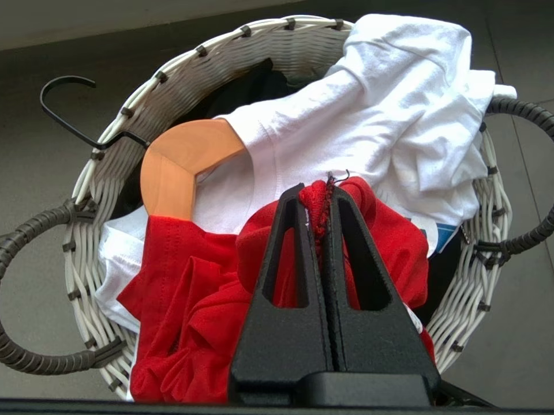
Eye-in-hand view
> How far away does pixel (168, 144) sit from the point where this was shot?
About 294 mm
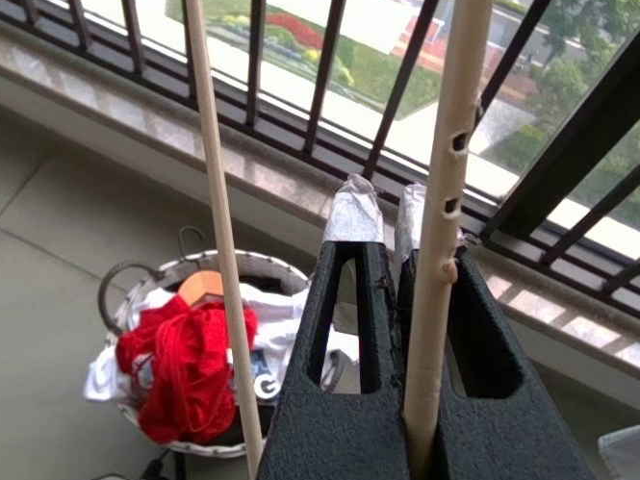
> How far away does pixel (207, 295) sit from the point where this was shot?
About 1067 mm
